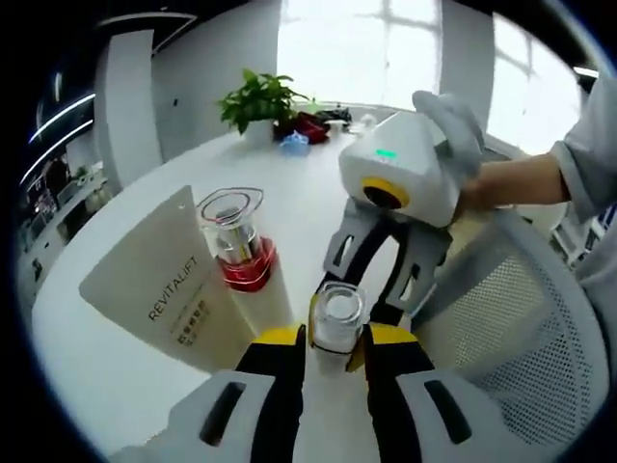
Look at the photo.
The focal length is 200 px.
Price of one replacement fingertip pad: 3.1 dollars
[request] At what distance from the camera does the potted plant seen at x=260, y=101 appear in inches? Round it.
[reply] 25
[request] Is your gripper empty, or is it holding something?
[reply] It is holding a small clear object between its fingers.
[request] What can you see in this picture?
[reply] A gripper with yellow-tipped fingers is over a white table with a pale REVITALIFT package, a clear and red container and a leafy plant, while a person's arm reaches in from the right with another device.
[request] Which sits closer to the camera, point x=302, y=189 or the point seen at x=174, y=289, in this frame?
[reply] point seen at x=174, y=289
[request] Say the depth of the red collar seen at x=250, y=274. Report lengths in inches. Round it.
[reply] 4
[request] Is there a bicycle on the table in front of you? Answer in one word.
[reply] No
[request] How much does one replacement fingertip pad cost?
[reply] One replacement fingertip pad costs 3.1 dollars.
